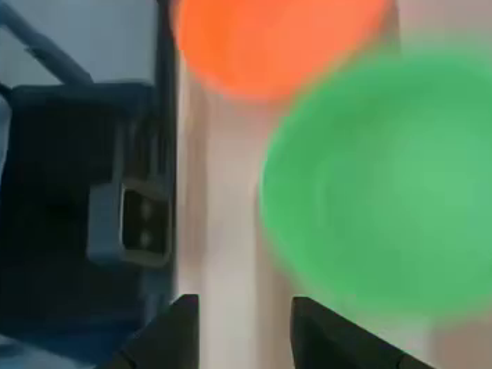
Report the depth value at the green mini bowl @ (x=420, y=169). Approx. 21.9 centimeters.
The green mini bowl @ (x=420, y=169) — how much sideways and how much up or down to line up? Right: 9.5 centimeters and up: 1.0 centimeters.
